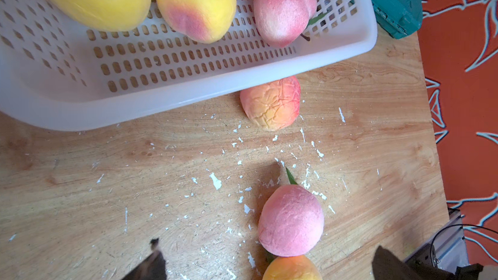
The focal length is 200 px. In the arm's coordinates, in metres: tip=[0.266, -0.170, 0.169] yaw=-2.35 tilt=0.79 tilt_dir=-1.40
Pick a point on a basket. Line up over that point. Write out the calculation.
Basket: at (66, 76)
Spot straight below the gripper: (192, 214)
Gap right in the image ≈ -0.104 m
Gap up in the image ≈ 0.105 m
Image right, in the arm's axes = (cos(yaw), sin(yaw)) = (cos(-2.35), sin(-2.35)) = (-0.703, -0.711)
Image up, in the arm's axes = (-sin(yaw), cos(yaw)) = (0.711, -0.703)
Move = gap right × image right + gap up × image up = -0.104 × (-0.703, -0.711) + 0.105 × (0.711, -0.703) = (0.148, 0.000) m
Target = tip + move = (0.266, -0.170) + (0.148, 0.000) = (0.414, -0.170) m
Distance to move = √(0.148² + 0.000²) = 0.148 m
Already lined up (within 0.02 m)? 0.148 ≥ 0.02, so no
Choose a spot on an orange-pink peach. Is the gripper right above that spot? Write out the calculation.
Orange-pink peach: at (270, 101)
Spot straight below the gripper: (192, 214)
Gap right in the image ≈ 0.063 m
Gap up in the image ≈ 0.116 m
Image right, in the arm's axes = (cos(yaw), sin(yaw)) = (cos(-2.35), sin(-2.35)) = (-0.703, -0.711)
Image up, in the arm's axes = (-sin(yaw), cos(yaw)) = (0.711, -0.703)
Move = gap right × image right + gap up × image up = 0.063 × (-0.703, -0.711) + 0.116 × (0.711, -0.703) = (0.038, -0.126) m
Target = tip + move = (0.266, -0.170) + (0.038, -0.126) = (0.304, -0.296) m
Distance to move = √(0.038² + (-0.126)²) = 0.132 m
Lined up (within 0.02 m)? 0.132 ≥ 0.02, so no
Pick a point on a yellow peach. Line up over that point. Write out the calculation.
Yellow peach: at (106, 1)
Spot straight below the gripper: (192, 214)
Gap right in the image ≈ -0.084 m
Gap up in the image ≈ 0.159 m
Image right, in the arm's axes = (cos(yaw), sin(yaw)) = (cos(-2.35), sin(-2.35)) = (-0.703, -0.711)
Image up, in the arm's axes = (-sin(yaw), cos(yaw)) = (0.711, -0.703)
Move = gap right × image right + gap up × image up = -0.084 × (-0.703, -0.711) + 0.159 × (0.711, -0.703) = (0.172, -0.052) m
Target = tip + move = (0.266, -0.170) + (0.172, -0.052) = (0.438, -0.222) m
Distance to move = √(0.172² + (-0.052)²) = 0.180 m
Already lined up (within 0.02 m)? 0.180 ≥ 0.02, so no
